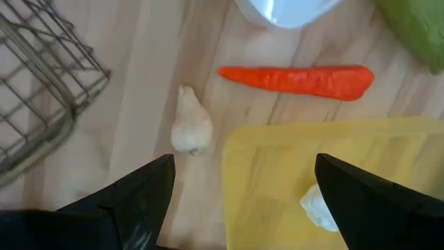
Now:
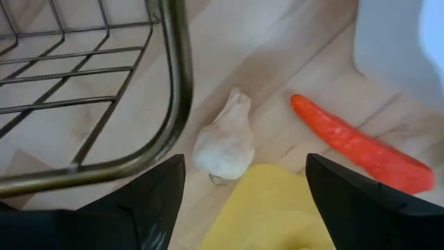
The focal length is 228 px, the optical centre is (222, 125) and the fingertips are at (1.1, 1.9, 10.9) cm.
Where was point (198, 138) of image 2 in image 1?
[171, 133]
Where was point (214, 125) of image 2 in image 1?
[177, 117]
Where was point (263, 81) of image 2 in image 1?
[195, 70]
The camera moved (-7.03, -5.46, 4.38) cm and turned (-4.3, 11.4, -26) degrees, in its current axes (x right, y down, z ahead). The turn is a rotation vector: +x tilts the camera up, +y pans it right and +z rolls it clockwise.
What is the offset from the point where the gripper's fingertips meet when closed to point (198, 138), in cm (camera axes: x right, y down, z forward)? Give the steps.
Same point in image 1: (171, 133)
Lens distortion: small
Without the rotation = (171, 133) rotated by (4.3, -11.4, 26) degrees = (128, 81)
Parallax in x = 128 - 198 = -70 px
Pixels from centre = 128 - 222 = -94 px
Depth = (focal length * move right - pixels from centre * move ahead) / parallax = (228 * (-7.03) - (-94) * 4.38) / (-70) = (-1602.84 - (-411.72)) / (-70) = -1191.12 / (-70) = 17.0 cm
Right of the camera = (x - centre x) * depth / focal length = (198 - 222) * 17.0 / 228 = -1.8 cm
Down from the camera = (y - centre y) * depth / focal length = (138 - 125) * 17.0 / 228 = 1.0 cm
From the fingertips = (right, down, depth) - fingertips = (-1.8, 1.0, 17.0) - (1.1, 1.9, 10.9) = (-2.9, -0.9, 6.1) cm
Between the fingers? no
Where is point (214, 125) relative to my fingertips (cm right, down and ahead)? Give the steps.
Same point in image 1: (177, 117)
Lens distortion: small
Without the rotation = (177, 117) rotated by (4.3, -11.4, 26) degrees = (141, 68)
Parallax in x = 141 - 214 = -73 px
Pixels from centre = 141 - 222 = -81 px
Depth = (focal length * move right - pixels from centre * move ahead) / parallax = (228 * (-7.03) - (-81) * 4.38) / (-73) = (-1602.84 - (-354.78)) / (-73) = -1248.06 / (-73) = 17.1 cm
Right of the camera = (x - centre x) * depth / focal length = (214 - 222) * 17.1 / 228 = -0.6 cm
Down from the camera = (y - centre y) * depth / focal length = (125 - 125) * 17.1 / 228 = 0.0 cm
From the fingertips = (right, down, depth) - fingertips = (-0.6, 0.0, 17.1) - (1.1, 1.9, 10.9) = (-1.7, -1.9, 6.2) cm
Between the fingers? no
